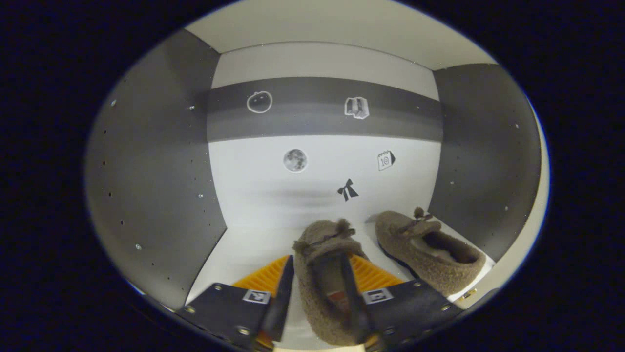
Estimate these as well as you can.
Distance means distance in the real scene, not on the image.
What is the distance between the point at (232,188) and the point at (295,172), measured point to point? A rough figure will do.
about 13 cm
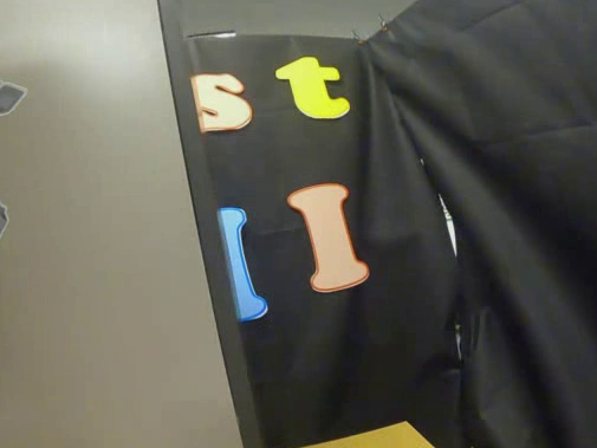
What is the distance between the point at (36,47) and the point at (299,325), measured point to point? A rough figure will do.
about 84 cm
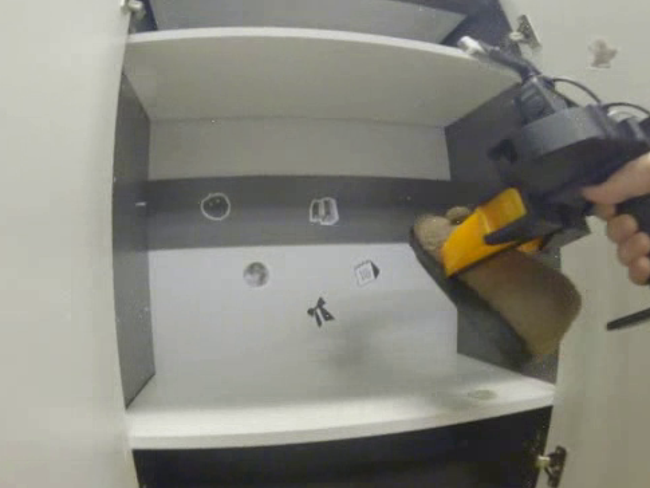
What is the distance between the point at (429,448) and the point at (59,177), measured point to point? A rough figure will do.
about 64 cm
